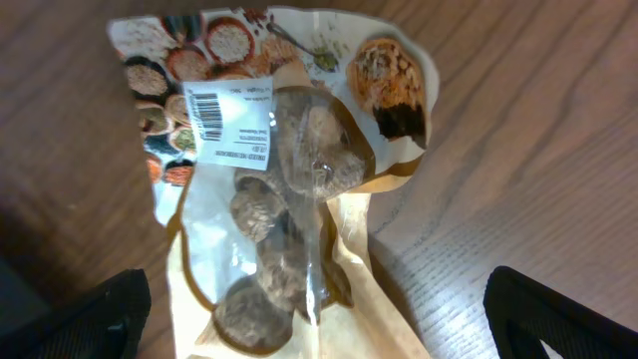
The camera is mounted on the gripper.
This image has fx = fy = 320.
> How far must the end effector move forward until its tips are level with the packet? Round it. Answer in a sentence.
The fingertips would come level with the packet after a forward move of 6 centimetres.
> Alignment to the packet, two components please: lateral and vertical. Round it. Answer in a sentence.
The alignment correction needed for the packet in the tool frame is 1 centimetre left and 5 centimetres up.
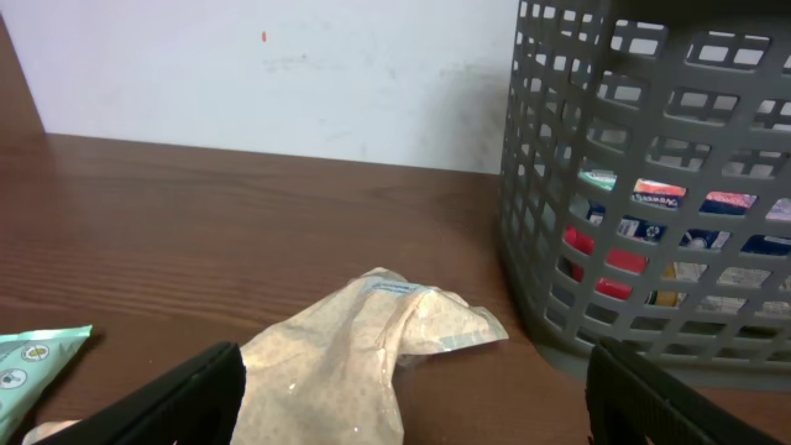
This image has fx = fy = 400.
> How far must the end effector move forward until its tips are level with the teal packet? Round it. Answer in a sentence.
The fingertips would come level with the teal packet after a forward move of 12 centimetres.
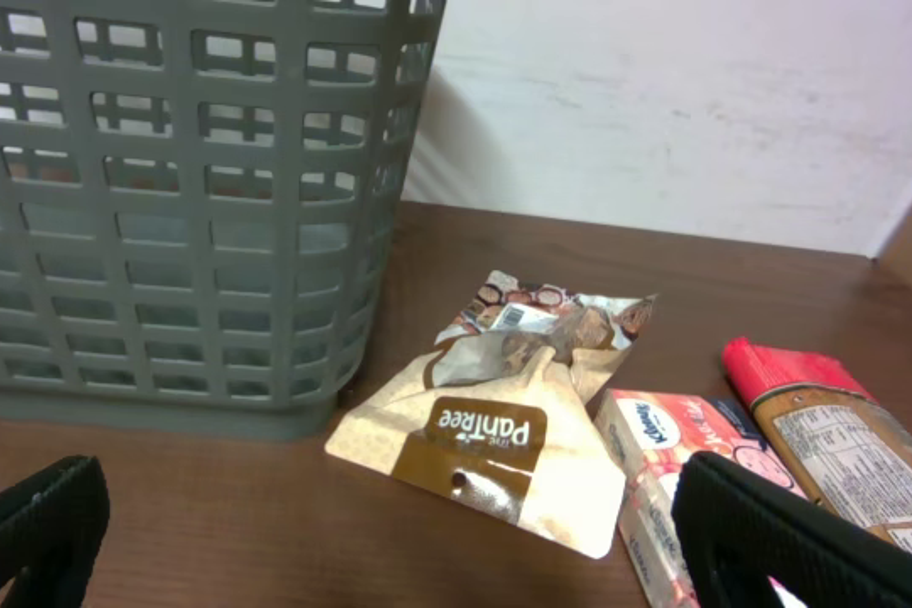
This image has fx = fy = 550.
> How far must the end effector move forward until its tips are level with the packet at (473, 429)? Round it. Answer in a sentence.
The fingertips would come level with the packet at (473, 429) after a forward move of 17 centimetres.
